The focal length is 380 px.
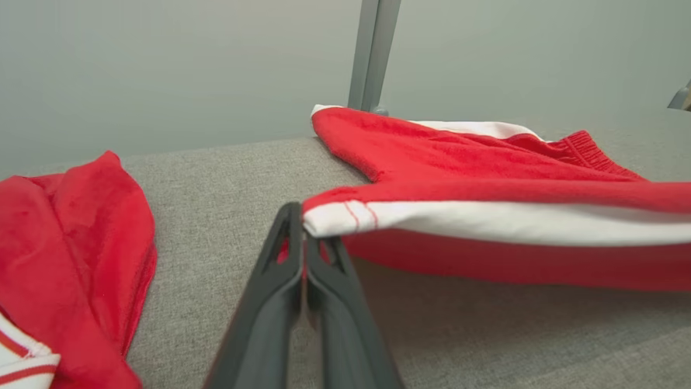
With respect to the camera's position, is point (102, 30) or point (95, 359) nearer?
point (95, 359)

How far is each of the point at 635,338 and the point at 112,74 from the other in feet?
1.81

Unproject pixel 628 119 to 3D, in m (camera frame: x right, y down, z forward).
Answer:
(0.303, -0.081, 0.444)

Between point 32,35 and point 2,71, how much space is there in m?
0.06

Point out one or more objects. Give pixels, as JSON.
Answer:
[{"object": "grey post", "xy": [382, 15]}]

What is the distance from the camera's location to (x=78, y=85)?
1.416 feet

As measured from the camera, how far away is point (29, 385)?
0.11 metres

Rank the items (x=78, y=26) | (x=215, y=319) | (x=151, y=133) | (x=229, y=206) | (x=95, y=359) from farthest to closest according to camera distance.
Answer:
(x=151, y=133), (x=78, y=26), (x=229, y=206), (x=215, y=319), (x=95, y=359)

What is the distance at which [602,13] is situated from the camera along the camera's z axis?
665 millimetres

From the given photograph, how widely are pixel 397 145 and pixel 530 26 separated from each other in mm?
476

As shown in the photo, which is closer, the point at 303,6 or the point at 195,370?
the point at 195,370

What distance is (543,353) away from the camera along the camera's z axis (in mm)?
191

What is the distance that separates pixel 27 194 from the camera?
0.18 metres

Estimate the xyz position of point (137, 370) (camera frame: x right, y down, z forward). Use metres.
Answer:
(-0.087, 0.075, 0.148)

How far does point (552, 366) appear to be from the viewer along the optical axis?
0.19 metres

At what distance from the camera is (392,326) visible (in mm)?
188

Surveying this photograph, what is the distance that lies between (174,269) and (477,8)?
0.58 metres

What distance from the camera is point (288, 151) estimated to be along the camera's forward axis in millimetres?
305
